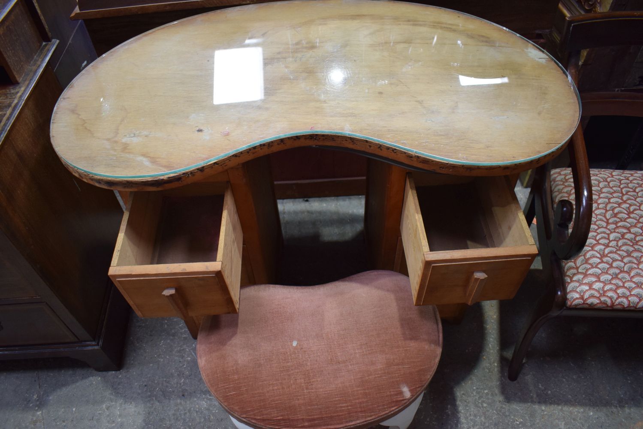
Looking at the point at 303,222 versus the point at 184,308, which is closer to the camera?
the point at 184,308

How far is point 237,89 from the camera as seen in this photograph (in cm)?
111

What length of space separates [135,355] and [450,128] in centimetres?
126

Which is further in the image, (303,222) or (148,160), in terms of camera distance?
(303,222)

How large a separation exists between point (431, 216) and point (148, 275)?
801 millimetres

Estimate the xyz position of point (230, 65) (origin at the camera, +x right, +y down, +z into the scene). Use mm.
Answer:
(-234, -384, 1177)

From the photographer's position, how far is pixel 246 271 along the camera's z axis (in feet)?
4.79

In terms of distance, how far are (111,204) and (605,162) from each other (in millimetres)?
2072

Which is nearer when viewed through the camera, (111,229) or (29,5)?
(29,5)

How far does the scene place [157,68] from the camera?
3.86 ft

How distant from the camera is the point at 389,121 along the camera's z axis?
1.02 m

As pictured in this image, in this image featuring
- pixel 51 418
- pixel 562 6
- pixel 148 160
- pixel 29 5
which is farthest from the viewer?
pixel 562 6

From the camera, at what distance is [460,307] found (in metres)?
1.48

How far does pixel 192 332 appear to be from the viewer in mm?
1548

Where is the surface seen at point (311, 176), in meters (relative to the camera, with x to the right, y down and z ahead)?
(-0.04, -0.16, 1.96)

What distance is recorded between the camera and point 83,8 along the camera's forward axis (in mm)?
1418

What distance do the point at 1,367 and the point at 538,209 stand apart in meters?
1.82

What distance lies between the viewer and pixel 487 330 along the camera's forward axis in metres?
1.57

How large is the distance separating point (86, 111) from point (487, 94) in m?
0.95

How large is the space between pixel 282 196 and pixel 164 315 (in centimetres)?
98

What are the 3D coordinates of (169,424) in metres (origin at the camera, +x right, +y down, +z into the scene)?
(-0.47, 0.64, 1.40)

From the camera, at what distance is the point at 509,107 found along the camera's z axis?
104 cm

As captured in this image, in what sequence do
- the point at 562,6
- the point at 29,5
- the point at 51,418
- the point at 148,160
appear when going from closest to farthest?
the point at 148,160
the point at 29,5
the point at 51,418
the point at 562,6
